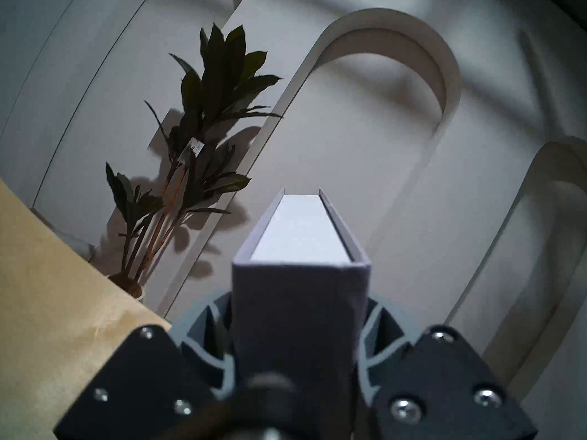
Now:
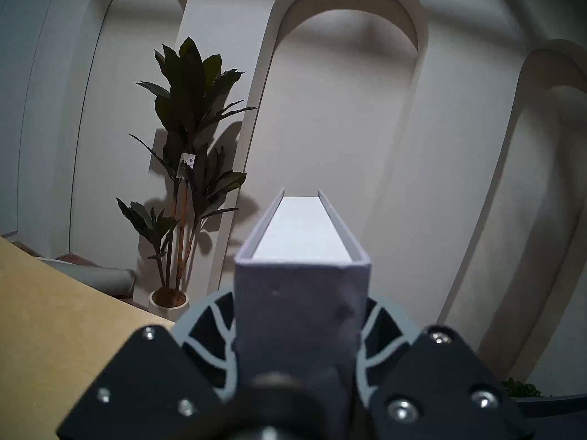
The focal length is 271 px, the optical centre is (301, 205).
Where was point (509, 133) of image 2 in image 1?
[508, 214]
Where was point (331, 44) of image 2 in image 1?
[365, 84]
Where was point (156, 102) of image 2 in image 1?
[184, 79]
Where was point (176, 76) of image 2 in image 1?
[216, 59]
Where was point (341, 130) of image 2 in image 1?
[352, 167]
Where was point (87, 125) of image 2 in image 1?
[99, 84]
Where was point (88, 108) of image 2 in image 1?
[106, 68]
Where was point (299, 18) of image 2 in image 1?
[342, 52]
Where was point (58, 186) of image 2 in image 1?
[46, 134]
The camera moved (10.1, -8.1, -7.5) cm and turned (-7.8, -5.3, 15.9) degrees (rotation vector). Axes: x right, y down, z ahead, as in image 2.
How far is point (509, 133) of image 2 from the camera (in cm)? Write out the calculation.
Same point in image 1: (508, 214)
Lens distortion: too large to triangulate
Depth ≈ 139.2 cm
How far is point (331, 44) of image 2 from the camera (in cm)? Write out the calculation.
Same point in image 1: (365, 84)
Lens distortion: too large to triangulate
Depth ≈ 144.6 cm
